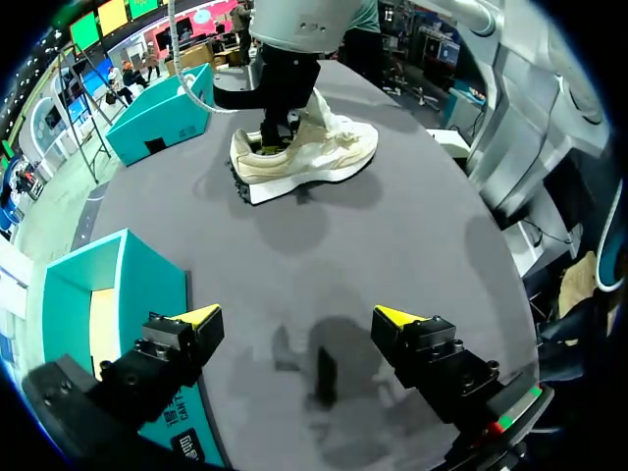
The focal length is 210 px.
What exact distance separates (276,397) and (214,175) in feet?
1.342

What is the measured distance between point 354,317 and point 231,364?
0.586ft

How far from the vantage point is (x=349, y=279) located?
280 millimetres

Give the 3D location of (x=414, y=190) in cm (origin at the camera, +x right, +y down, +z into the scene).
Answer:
(20.6, -8.4, 35.4)

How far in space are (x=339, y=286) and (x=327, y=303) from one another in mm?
29

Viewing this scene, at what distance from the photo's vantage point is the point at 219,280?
0.283 m

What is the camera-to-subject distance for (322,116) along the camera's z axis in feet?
0.887

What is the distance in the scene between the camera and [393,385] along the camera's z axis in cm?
20.4

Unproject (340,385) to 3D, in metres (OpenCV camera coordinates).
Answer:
(0.043, 0.191, 0.211)

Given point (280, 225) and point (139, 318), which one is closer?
point (139, 318)

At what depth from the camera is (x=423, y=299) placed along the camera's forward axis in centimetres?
25.9

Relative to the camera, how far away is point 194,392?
18.5cm

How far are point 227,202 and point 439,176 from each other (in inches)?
17.28

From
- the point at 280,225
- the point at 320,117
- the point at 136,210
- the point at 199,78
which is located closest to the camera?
the point at 320,117

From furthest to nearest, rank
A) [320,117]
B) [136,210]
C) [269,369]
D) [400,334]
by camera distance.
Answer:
[136,210]
[320,117]
[269,369]
[400,334]

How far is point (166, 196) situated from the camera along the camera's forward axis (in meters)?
0.368

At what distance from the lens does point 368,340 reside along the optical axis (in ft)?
0.783

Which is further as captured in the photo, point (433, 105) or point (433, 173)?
point (433, 105)

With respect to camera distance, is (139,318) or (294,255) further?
(294,255)

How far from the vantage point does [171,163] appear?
0.422 m

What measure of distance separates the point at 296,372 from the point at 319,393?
0.139 ft

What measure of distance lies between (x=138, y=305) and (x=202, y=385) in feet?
0.482

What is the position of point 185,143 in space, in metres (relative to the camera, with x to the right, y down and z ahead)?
(-0.332, -0.250, 0.459)
